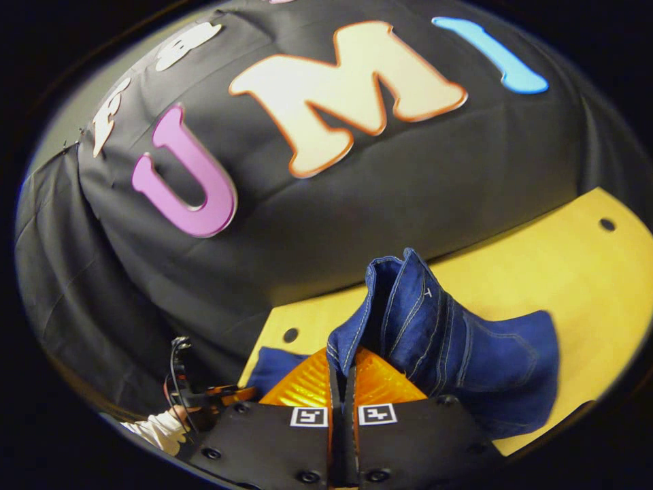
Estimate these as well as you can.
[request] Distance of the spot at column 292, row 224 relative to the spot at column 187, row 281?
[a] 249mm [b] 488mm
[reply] [b] 488mm
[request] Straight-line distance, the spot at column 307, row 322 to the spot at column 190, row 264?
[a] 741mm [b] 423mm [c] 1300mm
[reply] [b] 423mm
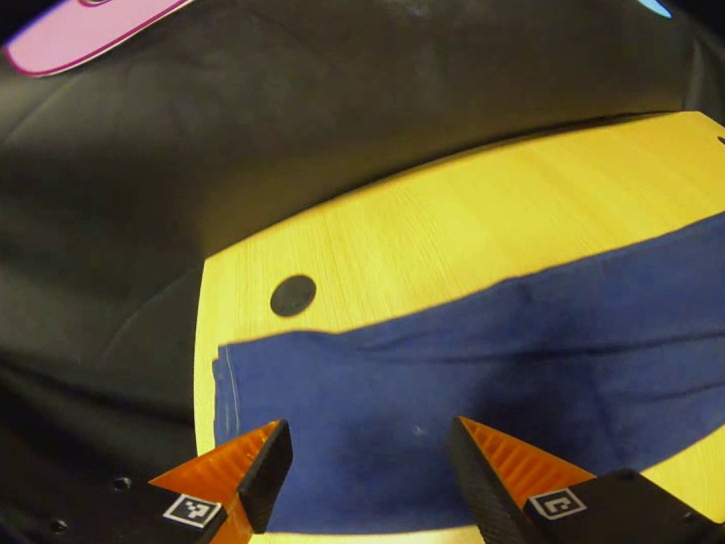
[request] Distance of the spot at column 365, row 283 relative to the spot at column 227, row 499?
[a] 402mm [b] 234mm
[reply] [b] 234mm
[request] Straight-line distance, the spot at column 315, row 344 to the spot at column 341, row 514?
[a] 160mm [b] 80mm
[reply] [a] 160mm
